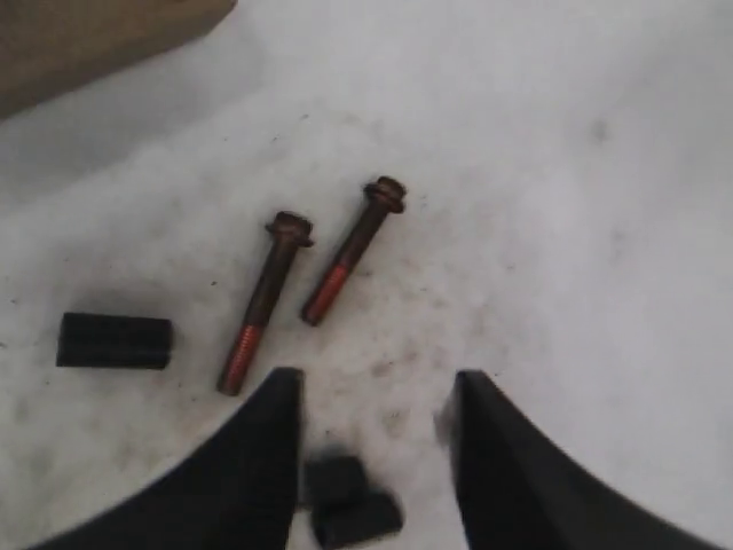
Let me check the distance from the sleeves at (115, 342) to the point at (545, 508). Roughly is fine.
Roughly 0.15 meters
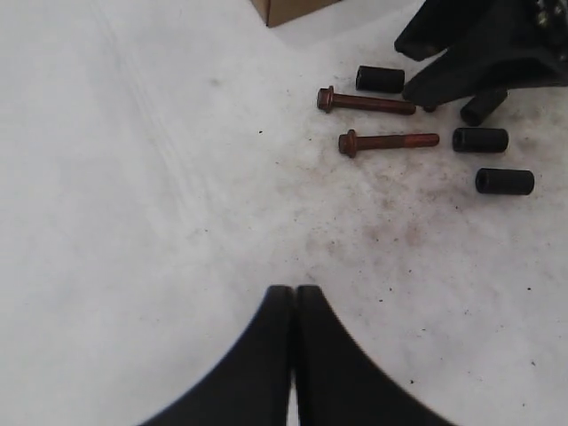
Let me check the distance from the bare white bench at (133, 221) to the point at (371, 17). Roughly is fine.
Roughly 0.25 meters
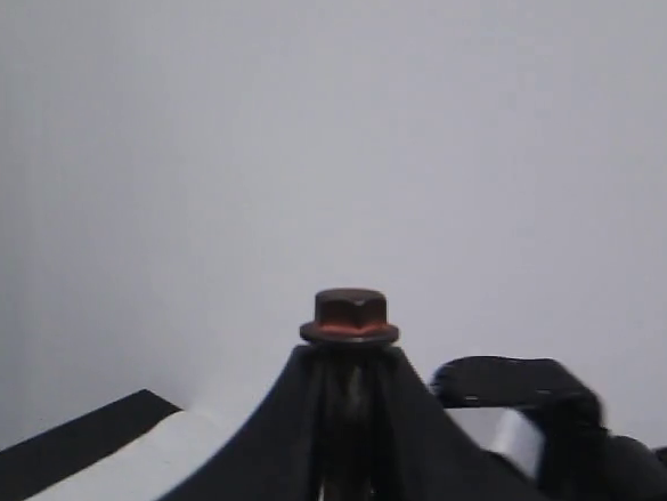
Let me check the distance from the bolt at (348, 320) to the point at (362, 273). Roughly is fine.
Roughly 0.58 meters
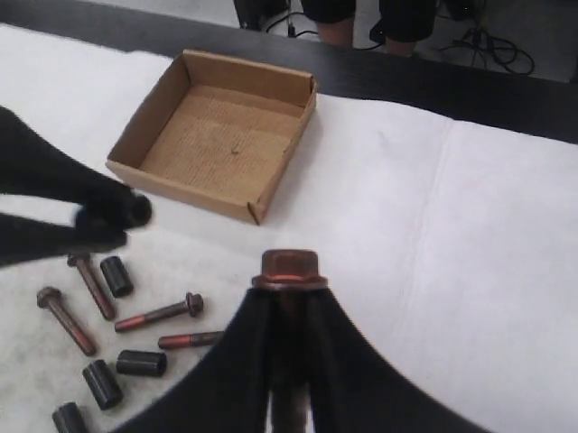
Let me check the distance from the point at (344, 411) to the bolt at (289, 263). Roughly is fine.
Roughly 0.05 meters
